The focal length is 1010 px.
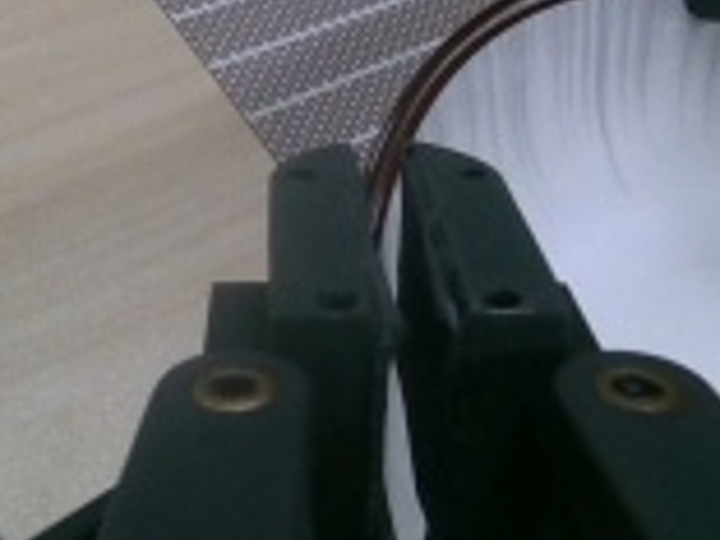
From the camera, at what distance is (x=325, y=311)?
8.0 centimetres

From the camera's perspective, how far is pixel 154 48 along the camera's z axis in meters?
0.182

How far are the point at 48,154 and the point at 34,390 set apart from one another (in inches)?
1.63

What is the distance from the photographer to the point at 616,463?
0.219ft

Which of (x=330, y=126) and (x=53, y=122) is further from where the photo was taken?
(x=330, y=126)

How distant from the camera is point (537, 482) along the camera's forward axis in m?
0.083

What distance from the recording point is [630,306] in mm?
186

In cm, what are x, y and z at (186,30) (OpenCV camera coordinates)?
(-3.3, -4.6, 18.7)

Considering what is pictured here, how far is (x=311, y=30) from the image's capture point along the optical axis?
0.650 feet

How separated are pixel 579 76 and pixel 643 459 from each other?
0.417 feet

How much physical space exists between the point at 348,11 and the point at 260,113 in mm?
36

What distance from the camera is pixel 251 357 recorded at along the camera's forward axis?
0.250 feet

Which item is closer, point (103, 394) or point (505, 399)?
point (505, 399)

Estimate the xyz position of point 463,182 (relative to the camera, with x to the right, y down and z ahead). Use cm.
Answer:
(1.0, -0.9, 9.9)

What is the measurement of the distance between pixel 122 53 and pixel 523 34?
0.238 ft

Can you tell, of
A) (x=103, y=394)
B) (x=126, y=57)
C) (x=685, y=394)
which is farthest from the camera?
(x=126, y=57)

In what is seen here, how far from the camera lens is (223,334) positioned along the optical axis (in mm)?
83

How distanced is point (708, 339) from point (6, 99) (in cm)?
13.3

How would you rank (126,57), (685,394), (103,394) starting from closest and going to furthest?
(685,394) → (103,394) → (126,57)

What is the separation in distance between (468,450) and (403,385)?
0.014 m

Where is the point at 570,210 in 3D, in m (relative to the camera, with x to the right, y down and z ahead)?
(0.037, -0.011, 0.183)

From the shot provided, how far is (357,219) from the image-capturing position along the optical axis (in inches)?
3.68

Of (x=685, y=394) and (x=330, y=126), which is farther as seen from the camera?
(x=330, y=126)
